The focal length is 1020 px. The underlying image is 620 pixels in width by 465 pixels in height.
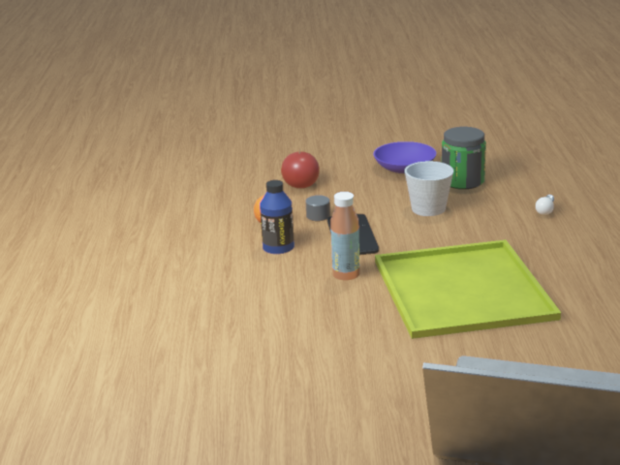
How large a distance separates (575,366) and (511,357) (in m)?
0.092

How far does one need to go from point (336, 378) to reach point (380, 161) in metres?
0.726

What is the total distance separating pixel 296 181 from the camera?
2.013 meters

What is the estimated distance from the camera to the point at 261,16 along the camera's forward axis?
10.766 feet

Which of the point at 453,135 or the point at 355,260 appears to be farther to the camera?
the point at 453,135

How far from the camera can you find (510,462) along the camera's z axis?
124.6cm

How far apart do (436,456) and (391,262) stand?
1.709 ft

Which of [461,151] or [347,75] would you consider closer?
[461,151]

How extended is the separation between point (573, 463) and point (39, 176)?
1.360 meters

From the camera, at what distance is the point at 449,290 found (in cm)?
165.2

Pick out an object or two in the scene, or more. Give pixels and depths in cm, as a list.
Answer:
- bottle (345, 238): 166.6 cm
- jar (465, 156): 197.2 cm

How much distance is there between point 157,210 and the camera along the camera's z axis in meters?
1.982

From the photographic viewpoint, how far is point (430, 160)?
2067 millimetres

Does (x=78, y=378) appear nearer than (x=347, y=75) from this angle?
Yes

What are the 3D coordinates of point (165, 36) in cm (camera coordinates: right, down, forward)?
(-44.5, -60.2, 312.1)

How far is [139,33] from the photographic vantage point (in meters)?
3.164

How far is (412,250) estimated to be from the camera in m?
1.788

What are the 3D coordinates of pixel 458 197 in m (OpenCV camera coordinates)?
(0.290, -0.069, 1.979)
